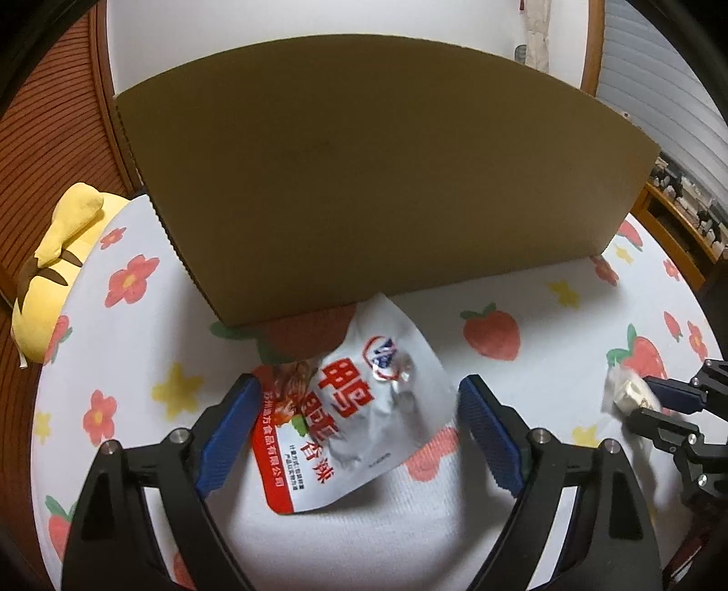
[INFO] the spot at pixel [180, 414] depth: 10.6 cm
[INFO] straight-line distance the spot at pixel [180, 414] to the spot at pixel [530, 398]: 17.0 cm
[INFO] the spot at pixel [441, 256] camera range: 13.2 cm
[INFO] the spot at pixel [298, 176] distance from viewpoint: 8.0 cm
